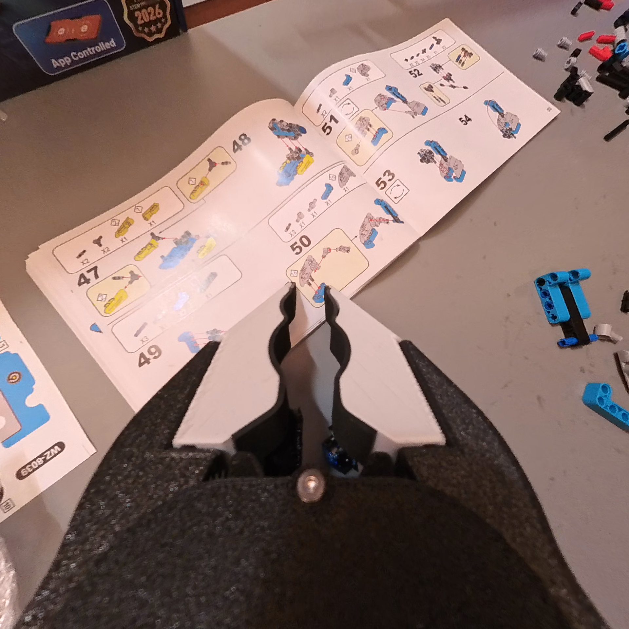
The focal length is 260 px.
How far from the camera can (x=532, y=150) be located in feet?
0.68

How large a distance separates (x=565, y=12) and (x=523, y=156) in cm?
19.2

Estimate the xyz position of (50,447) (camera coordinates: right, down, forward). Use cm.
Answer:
(-12.4, 6.2, 12.4)

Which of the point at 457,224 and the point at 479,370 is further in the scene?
the point at 457,224

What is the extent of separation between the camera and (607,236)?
195mm

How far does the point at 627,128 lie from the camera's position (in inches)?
8.85

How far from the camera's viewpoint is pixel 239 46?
196 millimetres

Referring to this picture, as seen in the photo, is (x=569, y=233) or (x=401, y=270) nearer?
(x=401, y=270)

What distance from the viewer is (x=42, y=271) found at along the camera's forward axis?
0.14 m

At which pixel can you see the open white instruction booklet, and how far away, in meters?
(238,211), 0.153 meters

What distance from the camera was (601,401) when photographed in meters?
0.16

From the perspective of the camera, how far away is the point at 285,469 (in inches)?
5.26

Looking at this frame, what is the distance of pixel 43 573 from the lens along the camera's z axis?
0.370 ft

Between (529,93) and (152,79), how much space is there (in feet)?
0.95

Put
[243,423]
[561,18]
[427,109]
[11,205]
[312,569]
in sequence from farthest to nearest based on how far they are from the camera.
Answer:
[561,18]
[427,109]
[11,205]
[243,423]
[312,569]

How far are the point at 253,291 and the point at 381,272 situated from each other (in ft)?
0.26

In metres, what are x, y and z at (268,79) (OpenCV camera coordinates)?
(-0.034, -0.171, 0.192)

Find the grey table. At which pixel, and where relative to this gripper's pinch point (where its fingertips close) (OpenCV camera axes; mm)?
(476, 238), offset (111, -38, 28)
